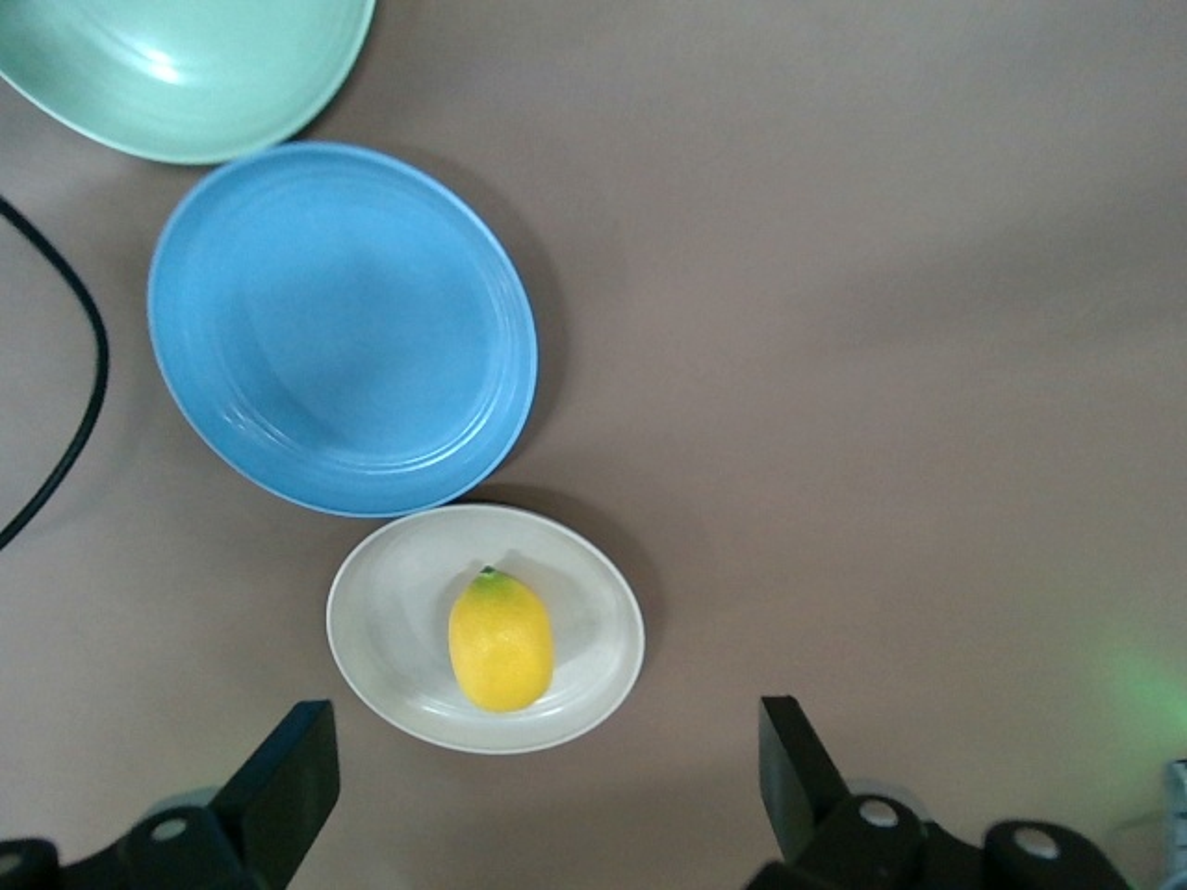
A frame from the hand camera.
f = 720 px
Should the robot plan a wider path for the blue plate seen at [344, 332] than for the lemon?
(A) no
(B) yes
B
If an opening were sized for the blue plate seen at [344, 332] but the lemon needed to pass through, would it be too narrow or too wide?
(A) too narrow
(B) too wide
B
